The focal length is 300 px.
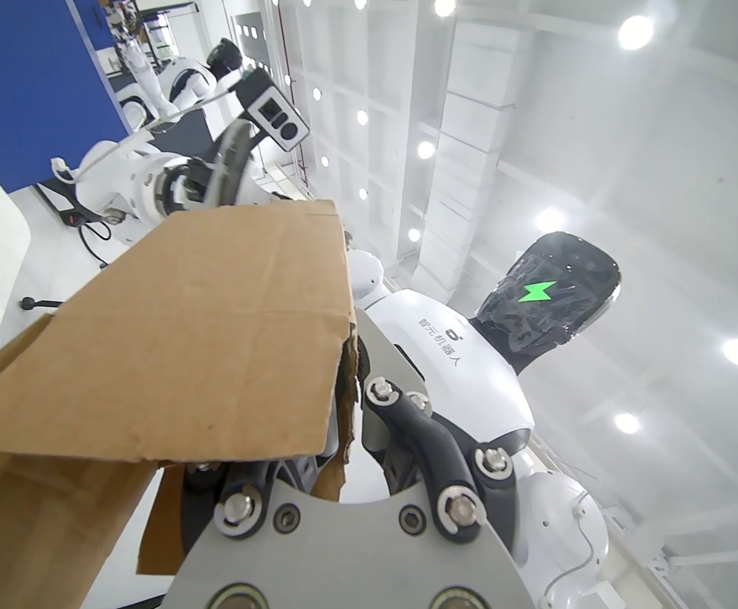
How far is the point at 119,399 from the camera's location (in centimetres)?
5.5

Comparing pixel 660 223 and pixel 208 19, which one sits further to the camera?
pixel 208 19

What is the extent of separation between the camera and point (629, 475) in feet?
12.996

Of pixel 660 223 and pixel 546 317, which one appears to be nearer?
pixel 546 317

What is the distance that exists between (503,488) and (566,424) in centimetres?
569.9

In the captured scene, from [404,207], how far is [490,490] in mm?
5606

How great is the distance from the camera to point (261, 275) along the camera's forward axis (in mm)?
90

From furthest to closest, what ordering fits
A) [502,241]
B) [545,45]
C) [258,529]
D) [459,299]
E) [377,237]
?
1. [377,237]
2. [459,299]
3. [502,241]
4. [545,45]
5. [258,529]

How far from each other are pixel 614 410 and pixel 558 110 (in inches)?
145.92

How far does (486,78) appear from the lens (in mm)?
3382

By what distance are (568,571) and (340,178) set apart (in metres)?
7.253

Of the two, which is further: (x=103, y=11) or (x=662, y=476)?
(x=662, y=476)

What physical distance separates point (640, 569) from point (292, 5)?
1122.8 centimetres

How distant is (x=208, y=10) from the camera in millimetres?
4695

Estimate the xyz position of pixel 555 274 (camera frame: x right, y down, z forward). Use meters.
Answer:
(0.303, -0.049, 0.495)

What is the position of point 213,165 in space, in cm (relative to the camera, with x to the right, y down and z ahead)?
(-14.4, -13.0, 26.6)

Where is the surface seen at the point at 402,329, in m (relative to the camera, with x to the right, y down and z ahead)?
(0.045, 0.034, 0.409)

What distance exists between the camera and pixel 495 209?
4.288m

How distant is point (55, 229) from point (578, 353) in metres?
5.460

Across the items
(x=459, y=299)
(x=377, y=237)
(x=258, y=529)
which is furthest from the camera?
(x=377, y=237)

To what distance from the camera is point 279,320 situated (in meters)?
0.074

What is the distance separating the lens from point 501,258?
14.945ft

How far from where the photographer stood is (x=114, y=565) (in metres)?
0.260
